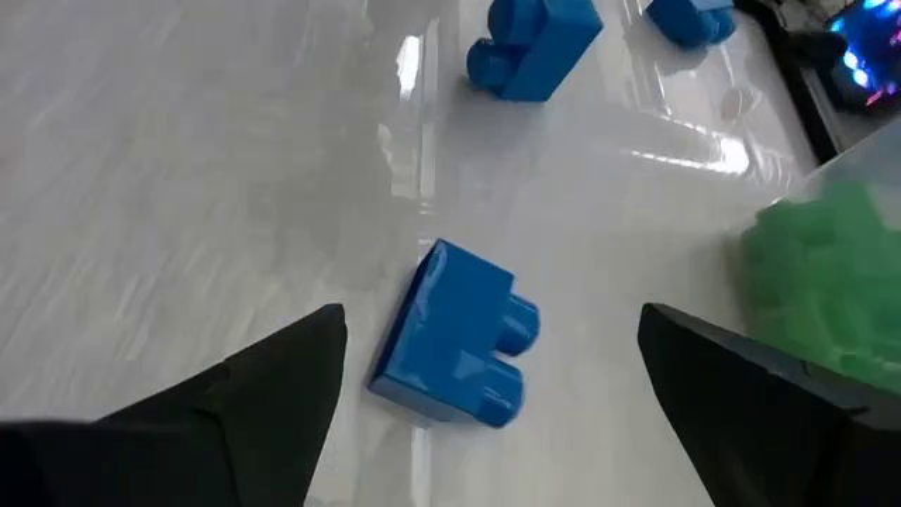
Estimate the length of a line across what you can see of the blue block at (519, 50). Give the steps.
Actual span ≈ 6.6 cm
Opposite edges: (469, 50), (583, 50)
Apparent span = 583 − 469 = 114 px
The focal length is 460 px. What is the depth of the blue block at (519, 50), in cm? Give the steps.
Depth = focal length × actual span / apparent span = 460 × 6.6 / 114 = 26.6 cm
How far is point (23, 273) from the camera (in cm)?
16.5
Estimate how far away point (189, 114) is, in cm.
21.5
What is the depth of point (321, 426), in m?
0.092
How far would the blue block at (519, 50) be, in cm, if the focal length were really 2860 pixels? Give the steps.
Depth = focal length × actual span / apparent span = 2860 × 6.6 / 114 = 165.6 cm
